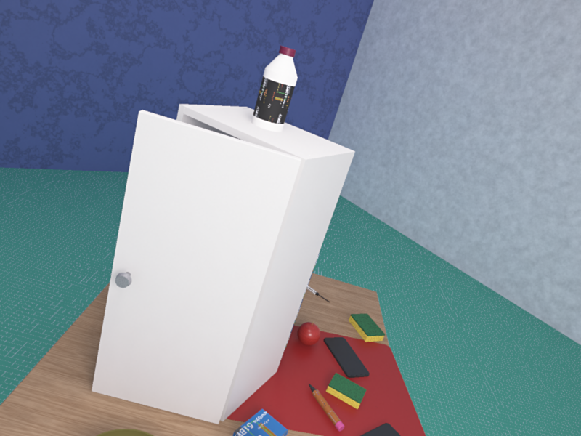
closest between the marker near [327, 408] and the sponge near [366, 327]: the marker
camera-nearest of the point at [288, 293] and the point at [322, 296]: the point at [288, 293]
sensor-to-bottle near [276, 91] distance: 32.6 inches
sensor-to-point at [267, 379] distance: 42.6 inches
depth at the point at [248, 390]: 39.1 inches
the point at [148, 361]-the point at [359, 389] closer to camera: the point at [148, 361]
the point at [166, 386]–the bottle near [276, 91] distance: 24.1 inches
